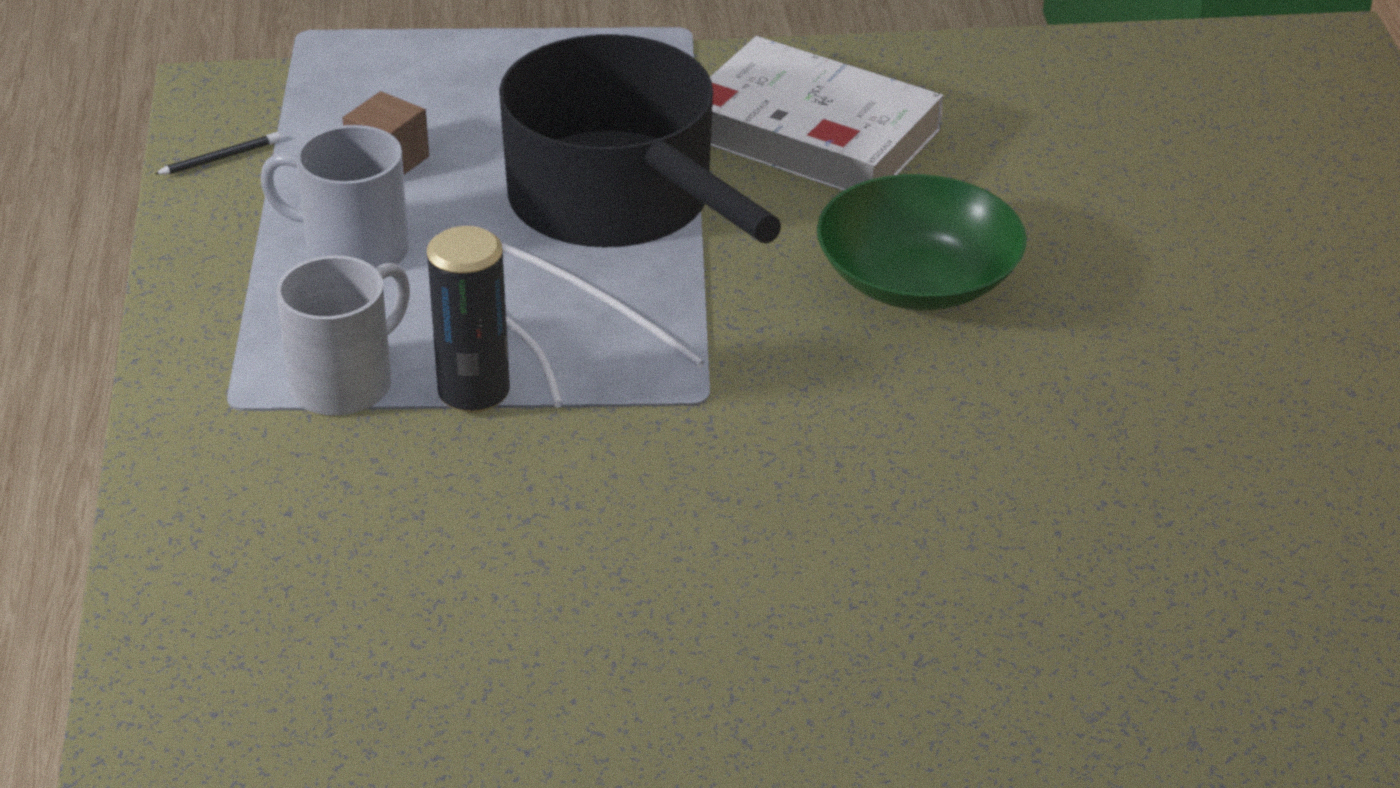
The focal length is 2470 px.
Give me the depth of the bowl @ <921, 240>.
6.4 feet
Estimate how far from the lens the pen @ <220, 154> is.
6.7 feet
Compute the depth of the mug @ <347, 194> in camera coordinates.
6.1 feet
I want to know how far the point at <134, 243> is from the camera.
6.4 feet
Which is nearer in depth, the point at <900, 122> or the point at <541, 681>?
The point at <541, 681>
